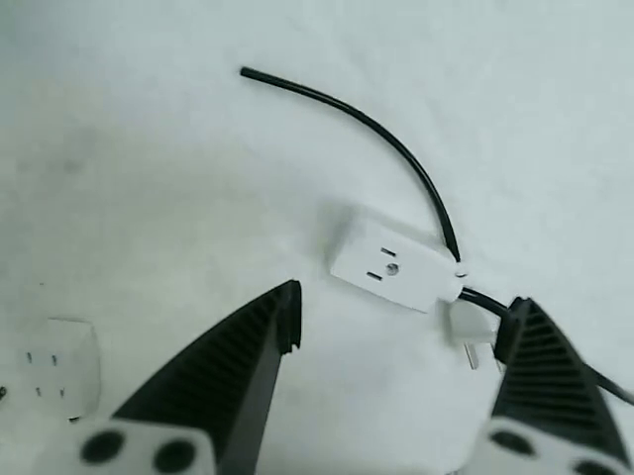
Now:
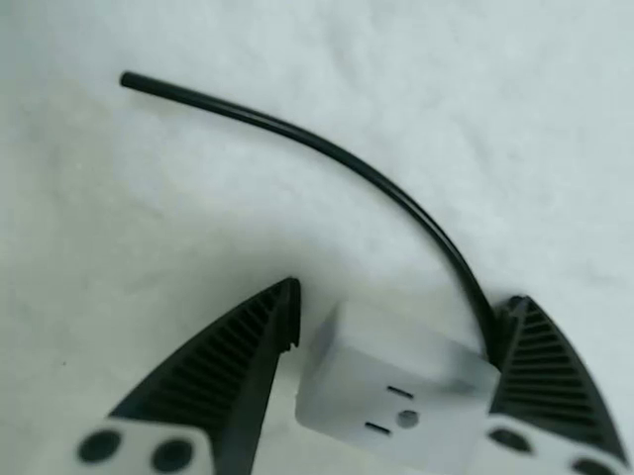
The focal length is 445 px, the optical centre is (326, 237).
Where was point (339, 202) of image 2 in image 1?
[362, 150]
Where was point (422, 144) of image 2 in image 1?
[413, 116]
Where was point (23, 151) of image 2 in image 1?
[168, 112]
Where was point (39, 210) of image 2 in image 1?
[174, 149]
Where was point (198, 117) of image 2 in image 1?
[280, 94]
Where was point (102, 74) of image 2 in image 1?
[225, 66]
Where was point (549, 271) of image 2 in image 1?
[488, 198]
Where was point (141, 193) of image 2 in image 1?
[240, 141]
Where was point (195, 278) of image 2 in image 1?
[268, 197]
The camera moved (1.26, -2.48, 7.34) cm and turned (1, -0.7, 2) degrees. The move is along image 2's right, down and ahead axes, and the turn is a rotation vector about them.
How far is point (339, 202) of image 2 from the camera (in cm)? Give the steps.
Same point in image 1: (362, 150)
Lens distortion: small
Corrected for the turn = (362, 150) rotated by (-1, 0.7, -2) degrees = (364, 157)
Parallax in y = 157 - 202 = -45 px
Pixels from centre = 157 - 237 = -80 px
Depth = (focal length * move down - pixels from centre * move ahead) / parallax = (445 * (-2.48) - (-80) * 7.34) / (-45) = (-1103.6 - (-587.2)) / (-45) = -516.4 / (-45) = 11.5 cm
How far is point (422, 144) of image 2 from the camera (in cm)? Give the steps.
Same point in image 1: (413, 116)
Lens distortion: small
Corrected for the turn = (413, 116) rotated by (-1, 0.7, -2) degrees = (414, 121)
Parallax in y = 121 - 144 = -23 px
Pixels from centre = 121 - 237 = -116 px
Depth = (focal length * move down - pixels from centre * move ahead) / parallax = (445 * (-2.48) - (-116) * 7.34) / (-23) = (-1103.6 - (-851.44)) / (-23) = -252.16 / (-23) = 11.0 cm
